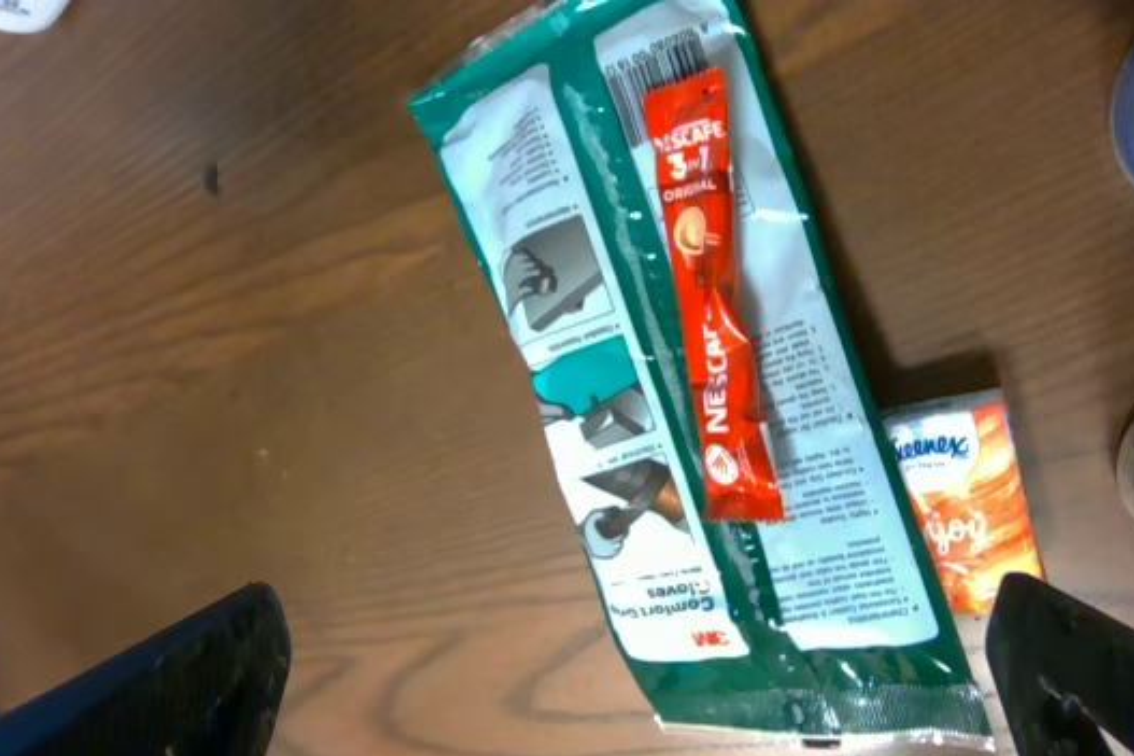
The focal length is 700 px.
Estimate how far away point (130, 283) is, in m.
0.386
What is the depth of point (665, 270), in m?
0.253
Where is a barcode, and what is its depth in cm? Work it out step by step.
Pixel: (665, 63)
Endpoints: (615, 109), (707, 61)
Apparent size = √((707 − 615)² + (109 − 61)²) = 104 px
Physical size ≈ 3.6 cm
Depth = focal length × physical size / apparent size = 700 × 3.6 / 104 = 24.2 cm
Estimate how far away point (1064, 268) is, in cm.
23.3
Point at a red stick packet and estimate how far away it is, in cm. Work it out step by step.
Pixel: (685, 106)
Endpoints: (684, 80), (743, 519)
Apparent size = √((743 − 684)² + (519 − 80)²) = 443 px
Physical size ≈ 15.4 cm
Depth = focal length × physical size / apparent size = 700 × 15.4 / 443 = 24.3 cm
